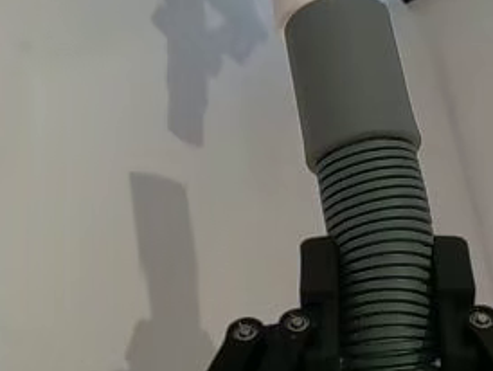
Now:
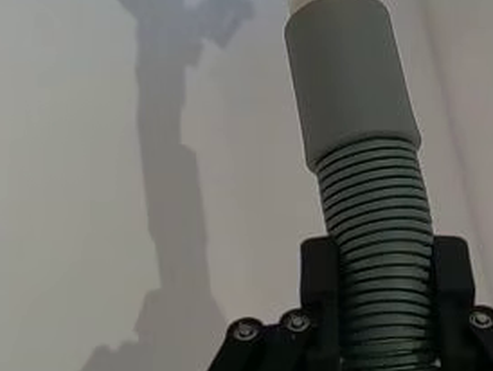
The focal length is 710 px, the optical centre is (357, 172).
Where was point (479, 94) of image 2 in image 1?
out of view
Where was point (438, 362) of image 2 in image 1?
on the gripper
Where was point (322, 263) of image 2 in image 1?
on the gripper
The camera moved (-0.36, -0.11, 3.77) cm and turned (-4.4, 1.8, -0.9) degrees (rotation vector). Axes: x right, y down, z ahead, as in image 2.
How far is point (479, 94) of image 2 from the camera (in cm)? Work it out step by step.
Match in image 1: out of view, so can't triangulate
Depth by eye ≈ 86.6 cm
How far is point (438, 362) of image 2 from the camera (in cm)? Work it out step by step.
Match in image 1: it moves with the camera, so can't triangulate
Depth by eye ≈ 16.0 cm
